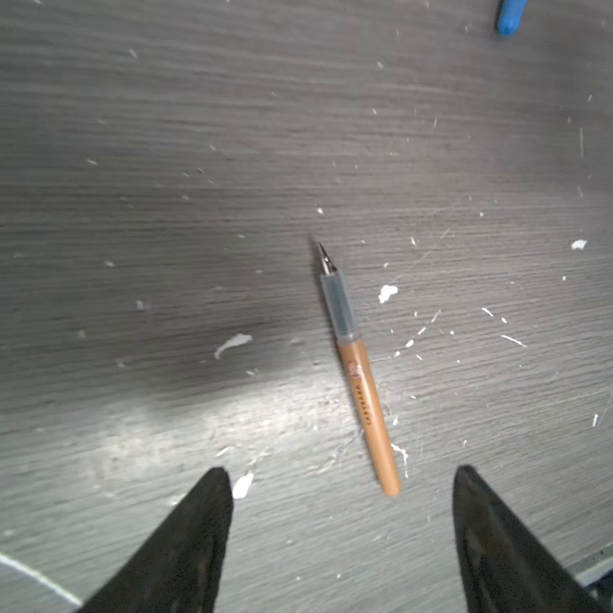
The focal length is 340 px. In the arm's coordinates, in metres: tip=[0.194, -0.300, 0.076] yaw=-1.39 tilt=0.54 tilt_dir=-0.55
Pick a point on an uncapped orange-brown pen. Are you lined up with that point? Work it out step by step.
Uncapped orange-brown pen: pixel (358, 372)
Where the gripper would land: (279, 403)
Error right in the image ≈ 0.034 m
Error up in the image ≈ 0.013 m
Image right, in the arm's axes = (cos(yaw), sin(yaw)) = (cos(-1.39), sin(-1.39)) = (0.180, -0.984)
Image up, in the arm's axes = (-sin(yaw), cos(yaw)) = (0.984, 0.180)
Move = error right × image right + error up × image up = 0.034 × (0.180, -0.984) + 0.013 × (0.984, 0.180) = (0.019, -0.031) m
Goal = tip + move = (0.194, -0.300) + (0.019, -0.031) = (0.213, -0.331) m
Length of the move = √(0.019² + (-0.031)²) = 0.036 m
Lined up (within 0.02 m)? 0.036 ≥ 0.02, so no
